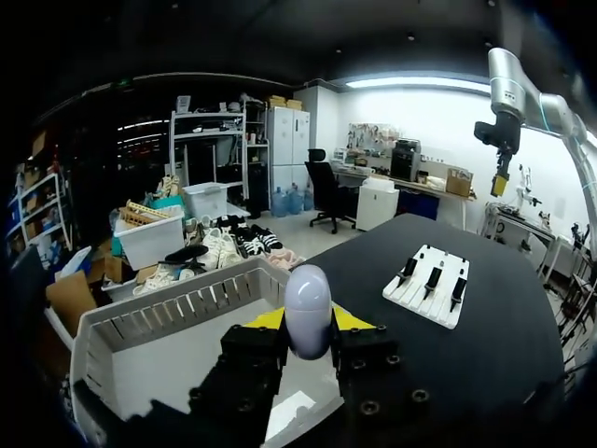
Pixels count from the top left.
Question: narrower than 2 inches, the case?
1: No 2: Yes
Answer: 2

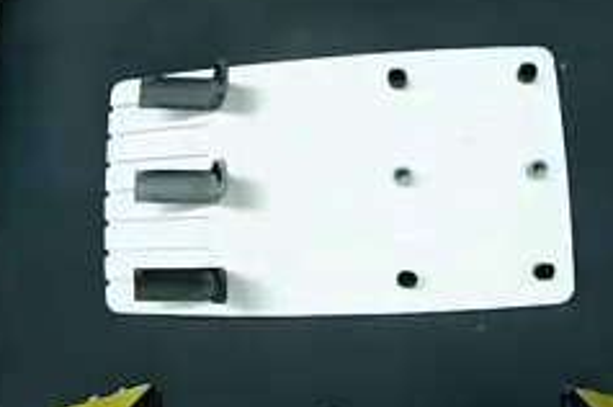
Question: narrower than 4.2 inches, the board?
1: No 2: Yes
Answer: 1

